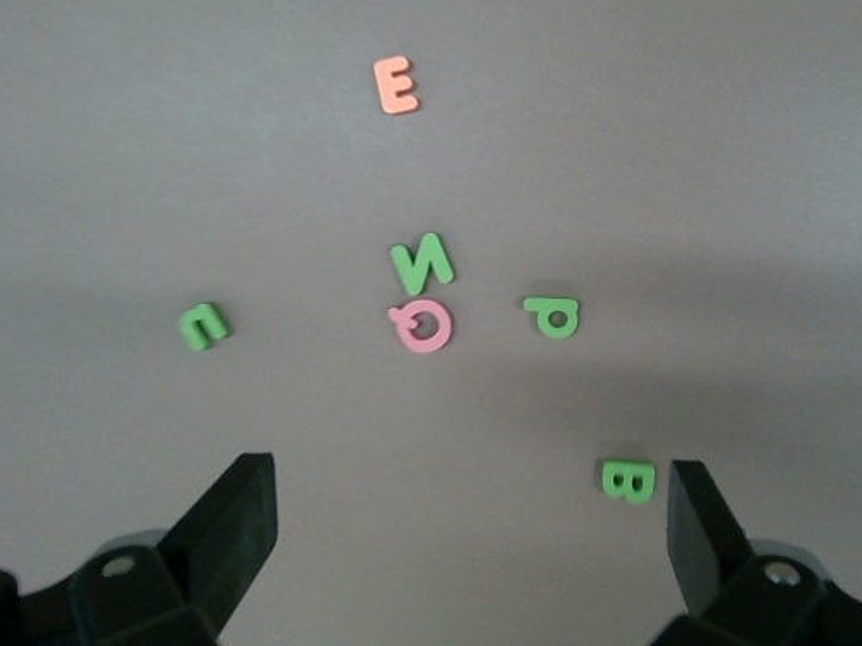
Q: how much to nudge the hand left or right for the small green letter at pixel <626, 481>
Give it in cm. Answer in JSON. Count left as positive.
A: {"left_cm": -7.8}
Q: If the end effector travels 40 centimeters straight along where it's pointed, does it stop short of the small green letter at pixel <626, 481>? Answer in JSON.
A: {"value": false}
